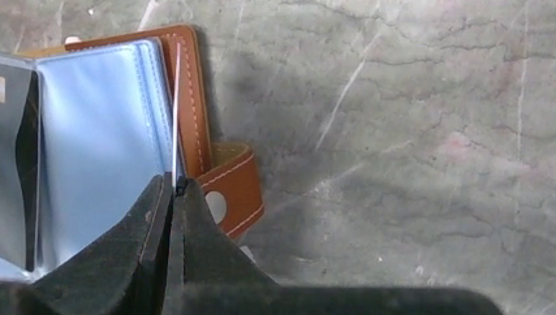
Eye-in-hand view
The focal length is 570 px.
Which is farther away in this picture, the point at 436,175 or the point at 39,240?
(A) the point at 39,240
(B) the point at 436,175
(A)
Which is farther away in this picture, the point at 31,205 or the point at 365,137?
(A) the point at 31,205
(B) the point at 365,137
(A)
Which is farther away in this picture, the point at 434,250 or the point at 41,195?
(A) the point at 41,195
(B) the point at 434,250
(A)
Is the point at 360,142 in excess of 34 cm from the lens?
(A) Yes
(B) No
(B)
